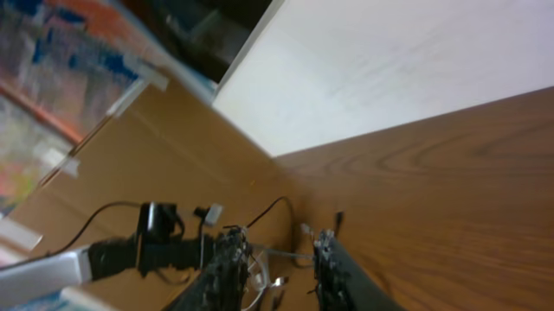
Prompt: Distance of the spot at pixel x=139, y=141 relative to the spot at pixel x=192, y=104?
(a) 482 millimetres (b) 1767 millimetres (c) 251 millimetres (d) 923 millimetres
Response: c

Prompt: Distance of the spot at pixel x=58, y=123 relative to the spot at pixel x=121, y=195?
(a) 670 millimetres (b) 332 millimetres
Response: b

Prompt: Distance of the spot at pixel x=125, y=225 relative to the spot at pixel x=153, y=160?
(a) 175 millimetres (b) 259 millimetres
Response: b

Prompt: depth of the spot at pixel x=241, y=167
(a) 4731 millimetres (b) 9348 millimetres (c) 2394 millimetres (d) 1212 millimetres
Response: d

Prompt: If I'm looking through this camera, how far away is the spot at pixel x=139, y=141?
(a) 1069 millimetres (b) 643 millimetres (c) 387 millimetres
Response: a

